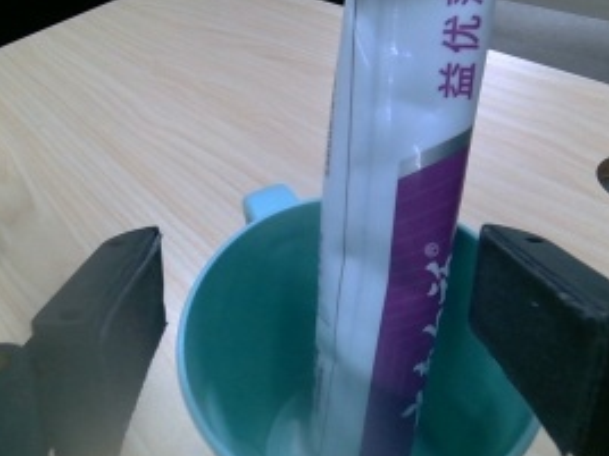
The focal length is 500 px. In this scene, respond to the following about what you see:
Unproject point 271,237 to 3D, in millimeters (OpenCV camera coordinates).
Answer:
(-10, 3, 149)

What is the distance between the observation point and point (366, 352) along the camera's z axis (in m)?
0.13

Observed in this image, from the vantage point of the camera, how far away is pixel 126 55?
46.2 cm

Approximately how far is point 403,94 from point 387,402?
0.261 ft

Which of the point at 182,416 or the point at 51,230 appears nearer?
the point at 182,416

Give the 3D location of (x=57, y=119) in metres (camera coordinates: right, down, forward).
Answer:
(-0.202, -0.090, 0.392)

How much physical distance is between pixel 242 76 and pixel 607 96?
27.1 cm

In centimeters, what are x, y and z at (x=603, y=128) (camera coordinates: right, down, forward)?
(19.0, -6.4, 32.6)

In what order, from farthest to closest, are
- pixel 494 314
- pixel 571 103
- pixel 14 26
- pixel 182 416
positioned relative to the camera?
1. pixel 14 26
2. pixel 571 103
3. pixel 182 416
4. pixel 494 314

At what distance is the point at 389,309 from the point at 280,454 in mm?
90

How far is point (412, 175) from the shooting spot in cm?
11.7

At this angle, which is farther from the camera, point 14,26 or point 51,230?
point 14,26

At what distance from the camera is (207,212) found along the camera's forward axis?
0.30 metres

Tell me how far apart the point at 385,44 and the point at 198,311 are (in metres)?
0.08

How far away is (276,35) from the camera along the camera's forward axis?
463mm

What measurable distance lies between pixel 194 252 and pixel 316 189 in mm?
85

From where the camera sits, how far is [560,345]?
75mm

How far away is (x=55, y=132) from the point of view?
1.239ft

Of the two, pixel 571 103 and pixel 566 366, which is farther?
pixel 571 103

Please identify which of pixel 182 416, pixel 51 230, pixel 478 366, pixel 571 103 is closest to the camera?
pixel 478 366

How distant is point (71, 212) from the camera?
30.9cm

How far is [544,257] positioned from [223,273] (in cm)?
8.2

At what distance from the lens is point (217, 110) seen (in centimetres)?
37.9
